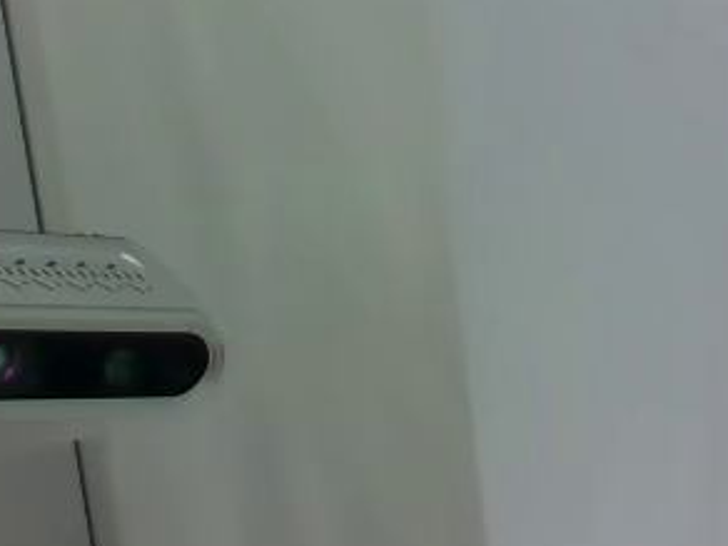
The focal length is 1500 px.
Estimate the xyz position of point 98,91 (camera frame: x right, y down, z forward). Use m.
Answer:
(-0.301, -0.207, 1.696)

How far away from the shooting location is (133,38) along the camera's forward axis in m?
1.553

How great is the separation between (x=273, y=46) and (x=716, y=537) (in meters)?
0.658

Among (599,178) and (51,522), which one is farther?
(51,522)

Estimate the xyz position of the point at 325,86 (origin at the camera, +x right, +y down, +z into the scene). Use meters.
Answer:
(-0.030, -0.144, 1.156)

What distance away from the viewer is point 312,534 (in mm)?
1372

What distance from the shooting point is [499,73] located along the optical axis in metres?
0.802

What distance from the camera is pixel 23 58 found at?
198.1 centimetres

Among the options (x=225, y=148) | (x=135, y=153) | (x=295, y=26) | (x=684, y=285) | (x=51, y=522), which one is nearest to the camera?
(x=684, y=285)

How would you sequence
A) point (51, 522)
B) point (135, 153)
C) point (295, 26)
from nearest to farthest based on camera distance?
1. point (295, 26)
2. point (135, 153)
3. point (51, 522)

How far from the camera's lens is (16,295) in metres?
0.298

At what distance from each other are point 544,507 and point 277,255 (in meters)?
0.537

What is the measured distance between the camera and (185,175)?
149.3 cm

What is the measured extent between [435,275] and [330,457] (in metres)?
0.296

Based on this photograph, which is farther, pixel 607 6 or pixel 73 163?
pixel 73 163

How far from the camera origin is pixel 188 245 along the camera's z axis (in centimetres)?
152.7

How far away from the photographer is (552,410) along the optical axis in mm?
806

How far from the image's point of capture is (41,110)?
1.946m

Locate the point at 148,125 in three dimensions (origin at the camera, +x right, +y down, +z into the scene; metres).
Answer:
(-0.226, -0.154, 1.567)

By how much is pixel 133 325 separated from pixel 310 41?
873 mm

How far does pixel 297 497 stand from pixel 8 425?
110.1 centimetres

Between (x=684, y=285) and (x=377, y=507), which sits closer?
(x=684, y=285)

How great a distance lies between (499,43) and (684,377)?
208 mm
